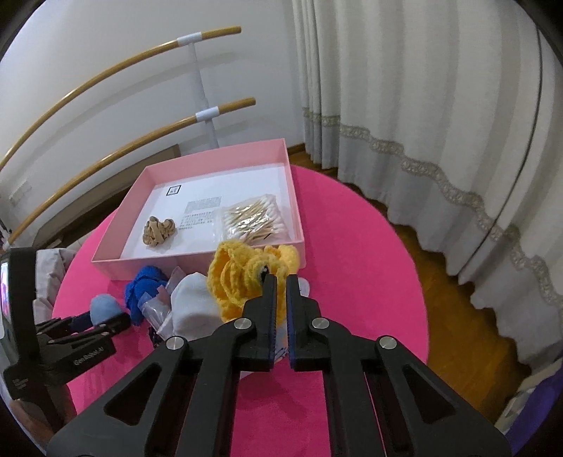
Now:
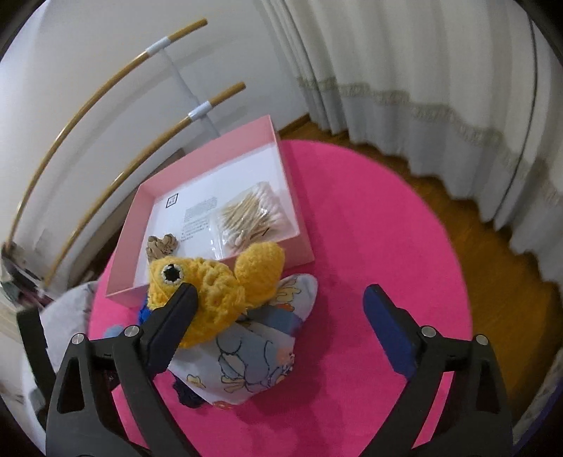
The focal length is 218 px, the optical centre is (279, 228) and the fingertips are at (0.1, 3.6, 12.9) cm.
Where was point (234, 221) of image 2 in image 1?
[241, 221]
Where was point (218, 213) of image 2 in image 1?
[226, 212]
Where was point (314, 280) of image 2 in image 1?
[307, 284]
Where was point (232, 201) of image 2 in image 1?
[239, 204]
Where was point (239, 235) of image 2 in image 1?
[244, 233]
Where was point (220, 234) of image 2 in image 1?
[225, 230]
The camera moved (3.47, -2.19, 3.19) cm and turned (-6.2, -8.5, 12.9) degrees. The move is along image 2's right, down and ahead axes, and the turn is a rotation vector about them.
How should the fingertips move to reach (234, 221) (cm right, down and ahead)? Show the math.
Same point in image 1: (241, 221)
Lens distortion: small
With the camera's turn undone = (241, 221) rotated by (6.2, 8.5, -12.9) degrees = (270, 203)
Disparity in x = 270 − 234 = 36 px
Pixels from centre = 270 − 279 = -9 px
Depth = (focal length × move right − pixels from centre × move ahead) ÷ disparity = (218 × 3.47 − (-9) × 3.19) ÷ 36 = (756.46 − (-28.71)) ÷ 36 = 785.17 ÷ 36 = 21.8 cm
Right of the camera = (x − centre x) × depth ÷ focal length = (234 − 279) × 21.8 ÷ 218 = -4.5 cm
Down from the camera = (y − centre y) × depth ÷ focal length = (221 − 228) × 21.8 ÷ 218 = -0.7 cm
From the fingertips = (right, down, depth) − fingertips = (-4.5, -0.7, 21.8) − (0.1, 3.6, 12.9) = (-4.6, -4.3, 8.9) cm
Between the fingers? no
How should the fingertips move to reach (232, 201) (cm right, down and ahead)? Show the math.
Same point in image 1: (239, 204)
Lens distortion: small
With the camera's turn undone = (239, 204) rotated by (6.2, 8.5, -12.9) degrees = (264, 187)
Disparity in x = 264 − 232 = 32 px
Pixels from centre = 264 − 279 = -15 px
Depth = (focal length × move right − pixels from centre × move ahead) ÷ disparity = (218 × 3.47 − (-15) × 3.19) ÷ 32 = (756.46 − (-47.85)) ÷ 32 = 804.31 ÷ 32 = 25.1 cm
Right of the camera = (x − centre x) × depth ÷ focal length = (232 − 279) × 25.1 ÷ 218 = -5.4 cm
Down from the camera = (y − centre y) × depth ÷ focal length = (201 − 228) × 25.1 ÷ 218 = -3.1 cm
From the fingertips = (right, down, depth) − fingertips = (-5.4, -3.1, 25.1) − (0.1, 3.6, 12.9) = (-5.5, -6.7, 12.2) cm
Between the fingers? no
